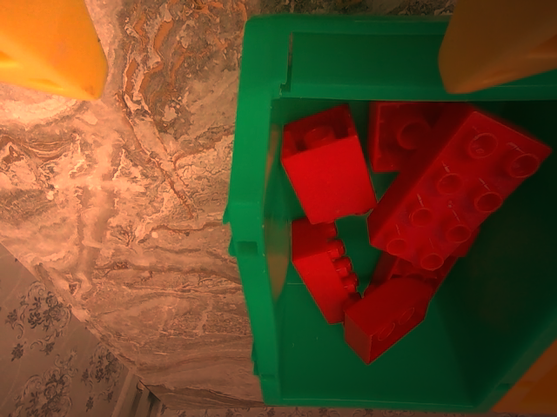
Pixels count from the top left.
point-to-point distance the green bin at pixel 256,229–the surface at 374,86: 2.3 in.
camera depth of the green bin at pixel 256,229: 4.1 in.
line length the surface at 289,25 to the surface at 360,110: 2.3 in.
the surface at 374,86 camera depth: 4.1 in.
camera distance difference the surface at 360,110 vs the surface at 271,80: 2.0 in.
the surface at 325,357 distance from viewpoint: 7.5 in.
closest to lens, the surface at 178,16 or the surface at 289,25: The surface at 289,25.
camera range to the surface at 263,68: 4.1 in.
